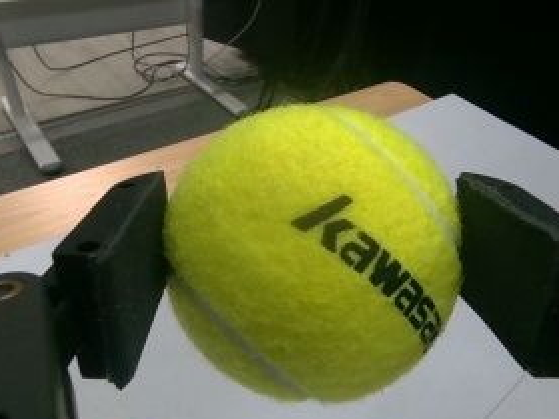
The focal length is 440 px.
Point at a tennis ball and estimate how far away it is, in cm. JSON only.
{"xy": [313, 215], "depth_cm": 6.7}
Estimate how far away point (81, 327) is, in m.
0.075
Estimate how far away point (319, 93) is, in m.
1.729
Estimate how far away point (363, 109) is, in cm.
62.3
